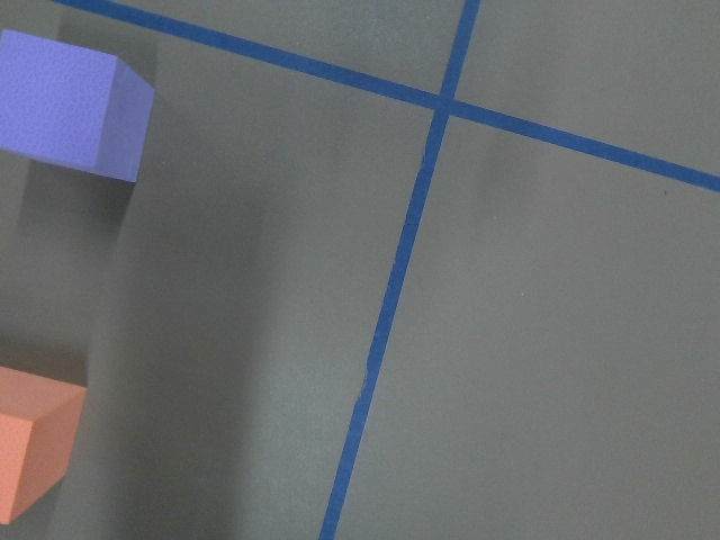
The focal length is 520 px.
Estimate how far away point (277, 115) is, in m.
0.336
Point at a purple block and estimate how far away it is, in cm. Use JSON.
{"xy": [75, 107], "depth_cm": 27.2}
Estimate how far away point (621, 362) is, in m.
0.362
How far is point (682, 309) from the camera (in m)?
0.362
